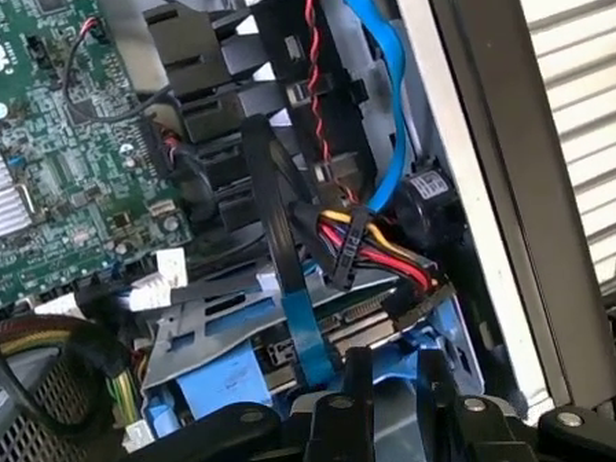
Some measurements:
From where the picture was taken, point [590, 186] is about 39.2cm away.
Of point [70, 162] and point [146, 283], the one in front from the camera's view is point [146, 283].
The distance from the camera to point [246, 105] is 23.9cm.
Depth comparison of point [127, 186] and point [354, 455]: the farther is point [127, 186].
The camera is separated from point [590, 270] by 19.8cm.
